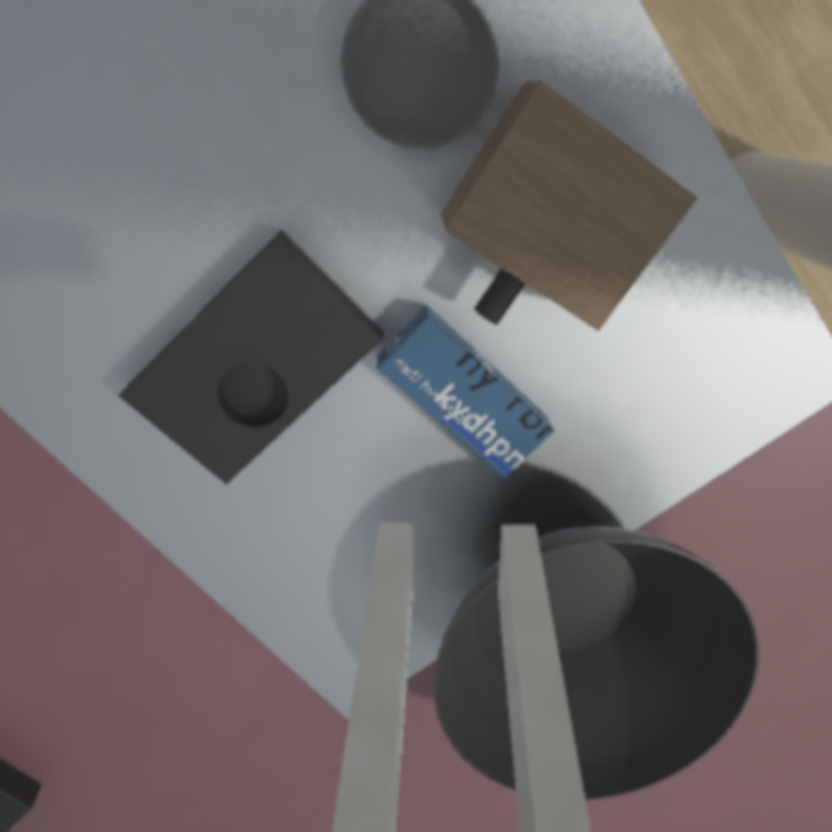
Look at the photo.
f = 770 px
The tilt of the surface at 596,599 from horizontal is 0°.
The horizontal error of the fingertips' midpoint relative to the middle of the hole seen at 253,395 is 72 millimeters.
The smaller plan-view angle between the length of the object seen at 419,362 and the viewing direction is 43°.
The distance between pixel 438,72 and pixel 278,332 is 110 millimeters.
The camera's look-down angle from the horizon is 67°.
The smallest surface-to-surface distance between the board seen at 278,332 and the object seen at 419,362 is 5 millimeters.
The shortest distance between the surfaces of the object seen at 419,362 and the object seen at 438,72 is 59 millimeters.
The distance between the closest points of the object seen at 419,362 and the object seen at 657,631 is 28 millimeters.
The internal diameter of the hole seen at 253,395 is 28 millimeters.
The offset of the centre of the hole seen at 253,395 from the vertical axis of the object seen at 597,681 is 173 millimeters.
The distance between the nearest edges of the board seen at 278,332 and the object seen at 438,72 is 50 millimeters.
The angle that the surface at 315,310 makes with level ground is 0°.
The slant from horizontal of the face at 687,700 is 63°.
